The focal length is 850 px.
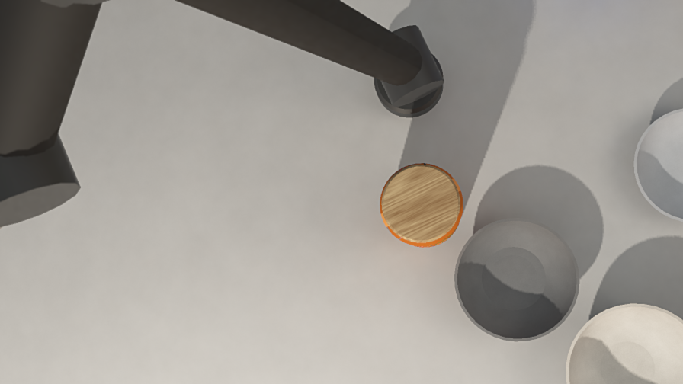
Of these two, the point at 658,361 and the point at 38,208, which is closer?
the point at 38,208

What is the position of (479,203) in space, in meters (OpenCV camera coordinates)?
(0.152, 0.013, 0.935)

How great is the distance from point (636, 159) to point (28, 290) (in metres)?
0.702

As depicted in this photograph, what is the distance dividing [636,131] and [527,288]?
20.8 cm

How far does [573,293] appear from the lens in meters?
0.878

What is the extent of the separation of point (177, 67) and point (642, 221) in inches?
21.75

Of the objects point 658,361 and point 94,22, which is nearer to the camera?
point 94,22

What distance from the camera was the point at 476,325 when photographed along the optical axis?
2.902 ft

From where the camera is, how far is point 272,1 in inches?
19.29

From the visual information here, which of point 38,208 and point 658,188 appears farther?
point 658,188

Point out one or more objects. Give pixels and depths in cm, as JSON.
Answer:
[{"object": "bowl", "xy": [517, 280], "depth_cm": 92.0}, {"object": "jar", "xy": [421, 205], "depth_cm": 81.1}]

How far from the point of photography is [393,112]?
3.074 ft

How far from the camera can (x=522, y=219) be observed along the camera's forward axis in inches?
34.92

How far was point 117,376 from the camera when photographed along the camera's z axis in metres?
0.971

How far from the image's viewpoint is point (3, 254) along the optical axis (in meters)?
1.000

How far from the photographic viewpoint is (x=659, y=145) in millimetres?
910

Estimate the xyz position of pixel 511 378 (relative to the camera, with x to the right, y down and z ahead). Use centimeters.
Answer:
(18.5, 20.2, 91.7)

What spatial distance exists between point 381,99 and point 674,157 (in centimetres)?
32.1
